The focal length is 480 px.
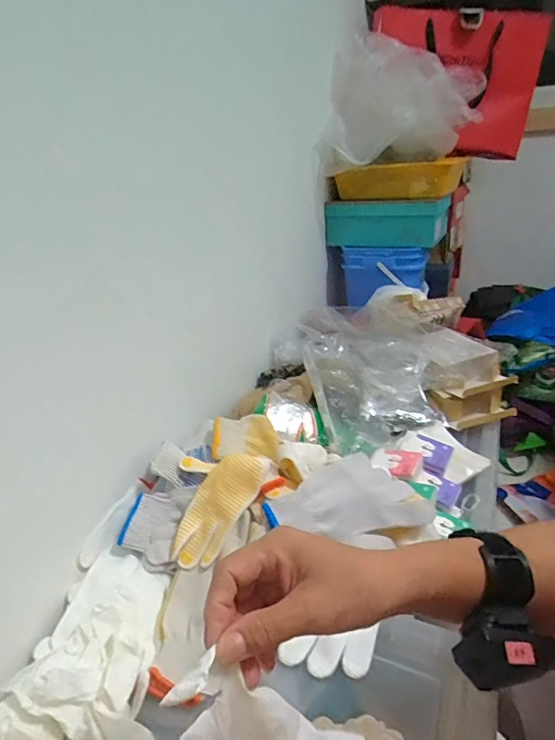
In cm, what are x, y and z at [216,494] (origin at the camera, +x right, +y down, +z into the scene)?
(-7.9, 16.2, 62.0)

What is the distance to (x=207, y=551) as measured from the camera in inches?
23.27

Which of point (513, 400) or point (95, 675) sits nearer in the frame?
point (95, 675)

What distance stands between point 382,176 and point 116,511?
1.059 m

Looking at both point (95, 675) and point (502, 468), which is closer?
point (95, 675)

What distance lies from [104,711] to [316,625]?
0.322 metres

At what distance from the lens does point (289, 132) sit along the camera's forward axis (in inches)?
53.13

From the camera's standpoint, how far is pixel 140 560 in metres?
0.621

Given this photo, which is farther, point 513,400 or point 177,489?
point 513,400

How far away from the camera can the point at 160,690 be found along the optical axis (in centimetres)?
50.5

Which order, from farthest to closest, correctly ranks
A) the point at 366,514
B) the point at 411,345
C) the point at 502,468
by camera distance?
1. the point at 502,468
2. the point at 411,345
3. the point at 366,514

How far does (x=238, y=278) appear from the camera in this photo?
1.449 meters

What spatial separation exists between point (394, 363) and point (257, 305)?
0.642 m

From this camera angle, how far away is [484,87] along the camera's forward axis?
1202mm

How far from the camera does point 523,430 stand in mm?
1400

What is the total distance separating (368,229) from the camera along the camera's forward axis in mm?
1308

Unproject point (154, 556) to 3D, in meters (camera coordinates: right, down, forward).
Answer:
(-0.158, 0.239, 0.610)

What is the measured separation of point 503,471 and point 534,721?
3.450 ft

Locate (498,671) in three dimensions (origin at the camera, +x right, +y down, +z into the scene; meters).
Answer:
(0.140, 0.191, 0.302)

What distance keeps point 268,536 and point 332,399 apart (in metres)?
0.535

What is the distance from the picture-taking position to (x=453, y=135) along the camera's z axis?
1350 millimetres

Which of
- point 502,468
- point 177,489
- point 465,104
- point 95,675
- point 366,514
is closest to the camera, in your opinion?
point 95,675

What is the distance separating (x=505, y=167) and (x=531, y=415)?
86.4 centimetres
